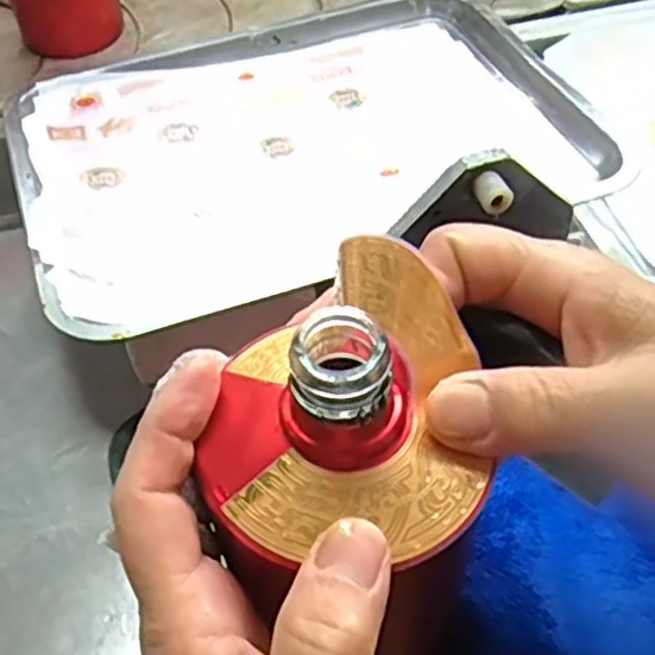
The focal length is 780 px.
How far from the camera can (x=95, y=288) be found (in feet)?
1.363

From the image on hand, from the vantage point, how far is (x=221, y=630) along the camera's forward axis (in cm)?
19.1

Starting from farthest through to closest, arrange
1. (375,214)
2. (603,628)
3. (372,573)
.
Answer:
1. (375,214)
2. (603,628)
3. (372,573)

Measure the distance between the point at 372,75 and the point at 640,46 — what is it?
201 mm

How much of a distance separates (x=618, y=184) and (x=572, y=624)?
0.831ft

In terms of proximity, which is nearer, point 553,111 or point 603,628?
point 603,628

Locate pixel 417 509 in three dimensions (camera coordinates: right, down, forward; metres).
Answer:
(0.023, 0.046, 0.198)

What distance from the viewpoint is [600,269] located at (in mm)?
219

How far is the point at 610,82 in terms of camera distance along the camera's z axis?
57.5 centimetres

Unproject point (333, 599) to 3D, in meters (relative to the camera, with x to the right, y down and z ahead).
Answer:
(0.001, 0.061, 0.175)

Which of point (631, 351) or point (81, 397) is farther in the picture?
point (81, 397)

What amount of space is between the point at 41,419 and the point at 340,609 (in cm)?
30.8

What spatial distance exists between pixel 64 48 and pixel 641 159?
17.49 inches

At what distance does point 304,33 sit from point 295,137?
11.7cm

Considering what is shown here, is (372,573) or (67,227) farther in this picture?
(67,227)

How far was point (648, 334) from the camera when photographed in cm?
21.1

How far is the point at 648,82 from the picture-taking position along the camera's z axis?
57.0cm

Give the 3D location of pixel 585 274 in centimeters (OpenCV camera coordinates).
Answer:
(7.1, -1.5, 21.9)

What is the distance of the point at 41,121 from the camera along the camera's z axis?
0.521m

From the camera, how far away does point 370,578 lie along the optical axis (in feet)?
0.596

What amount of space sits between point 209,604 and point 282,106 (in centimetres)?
40.3

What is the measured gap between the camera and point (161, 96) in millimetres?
542

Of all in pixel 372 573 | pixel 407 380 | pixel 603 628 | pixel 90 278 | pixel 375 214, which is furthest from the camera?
pixel 375 214
